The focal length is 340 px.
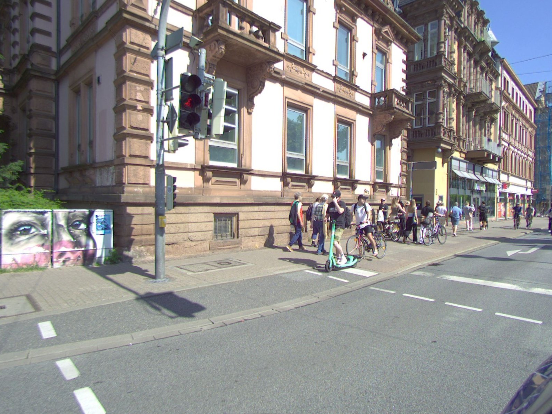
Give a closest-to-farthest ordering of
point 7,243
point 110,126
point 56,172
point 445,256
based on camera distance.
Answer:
point 7,243, point 110,126, point 445,256, point 56,172

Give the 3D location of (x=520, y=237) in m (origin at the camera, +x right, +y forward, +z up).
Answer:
(12.32, 17.52, -1.46)

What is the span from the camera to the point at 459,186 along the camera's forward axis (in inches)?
976

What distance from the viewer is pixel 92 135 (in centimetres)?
918

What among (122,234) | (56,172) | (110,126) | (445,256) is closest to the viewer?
(122,234)

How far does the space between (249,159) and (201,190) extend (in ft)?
6.54

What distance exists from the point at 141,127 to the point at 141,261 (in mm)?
3010

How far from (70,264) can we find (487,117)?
112 feet

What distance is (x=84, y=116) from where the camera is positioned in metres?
9.96

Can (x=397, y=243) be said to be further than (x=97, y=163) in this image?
Yes

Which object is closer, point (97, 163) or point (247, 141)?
point (97, 163)

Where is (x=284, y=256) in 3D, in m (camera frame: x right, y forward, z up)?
(0.23, 9.21, -1.27)

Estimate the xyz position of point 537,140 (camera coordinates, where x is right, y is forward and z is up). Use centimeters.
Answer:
(4131, 5483, 1006)

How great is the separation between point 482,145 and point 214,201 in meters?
29.6

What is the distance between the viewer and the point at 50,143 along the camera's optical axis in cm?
1154

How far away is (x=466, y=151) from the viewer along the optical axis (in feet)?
85.7

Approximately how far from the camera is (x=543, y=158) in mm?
53877

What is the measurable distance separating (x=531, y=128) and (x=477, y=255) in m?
47.5

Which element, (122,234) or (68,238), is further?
(122,234)

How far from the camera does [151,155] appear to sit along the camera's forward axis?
27.1 feet

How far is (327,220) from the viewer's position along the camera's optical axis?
315 inches

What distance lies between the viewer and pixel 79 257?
23.6 ft

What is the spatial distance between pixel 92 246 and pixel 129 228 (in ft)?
2.73
